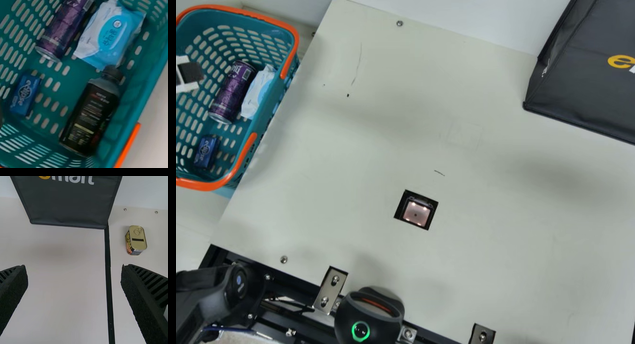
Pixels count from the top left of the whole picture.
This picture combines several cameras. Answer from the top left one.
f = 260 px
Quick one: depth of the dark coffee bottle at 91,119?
17.7 inches
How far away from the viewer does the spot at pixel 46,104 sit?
20.9 inches
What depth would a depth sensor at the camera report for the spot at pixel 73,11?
19.6 inches
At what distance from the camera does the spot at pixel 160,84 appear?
15.0 inches
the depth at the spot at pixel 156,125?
14.7 inches
